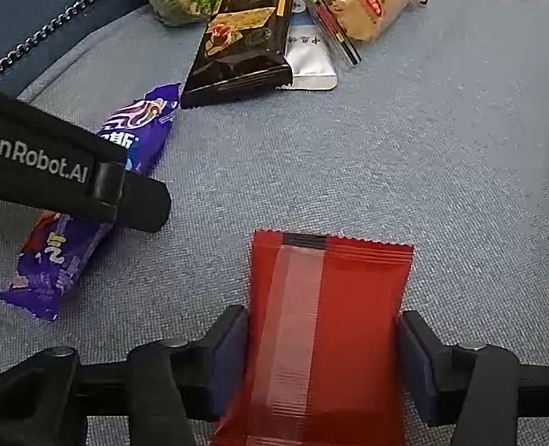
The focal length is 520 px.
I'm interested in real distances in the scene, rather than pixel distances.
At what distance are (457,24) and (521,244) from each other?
0.508ft

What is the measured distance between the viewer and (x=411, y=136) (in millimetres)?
223

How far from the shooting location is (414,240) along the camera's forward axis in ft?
0.621

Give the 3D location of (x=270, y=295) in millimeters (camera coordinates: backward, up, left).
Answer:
(-148, -20, 1)

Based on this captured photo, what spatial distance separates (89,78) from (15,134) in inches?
6.10

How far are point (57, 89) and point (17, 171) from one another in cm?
15.3

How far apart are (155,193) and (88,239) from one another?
0.029 m

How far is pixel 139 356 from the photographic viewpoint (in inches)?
3.68

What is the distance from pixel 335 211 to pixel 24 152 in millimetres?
118

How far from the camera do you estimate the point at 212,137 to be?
231 mm

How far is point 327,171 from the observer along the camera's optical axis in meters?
0.213

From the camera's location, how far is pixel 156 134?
0.700 ft

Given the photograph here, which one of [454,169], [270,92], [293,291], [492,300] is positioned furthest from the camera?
[270,92]

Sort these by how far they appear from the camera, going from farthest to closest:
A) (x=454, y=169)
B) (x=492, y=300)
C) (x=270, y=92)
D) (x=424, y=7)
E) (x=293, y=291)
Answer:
(x=424, y=7) > (x=270, y=92) > (x=454, y=169) > (x=492, y=300) > (x=293, y=291)

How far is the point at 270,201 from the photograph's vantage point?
20.6cm

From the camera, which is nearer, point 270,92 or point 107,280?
point 107,280

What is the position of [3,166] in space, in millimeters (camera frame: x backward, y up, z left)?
(-116, 13, 67)

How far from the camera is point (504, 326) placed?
165 millimetres

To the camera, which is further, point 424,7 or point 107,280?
point 424,7

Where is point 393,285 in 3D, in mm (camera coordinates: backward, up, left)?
(-149, -18, -35)

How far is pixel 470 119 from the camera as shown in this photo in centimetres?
22.7
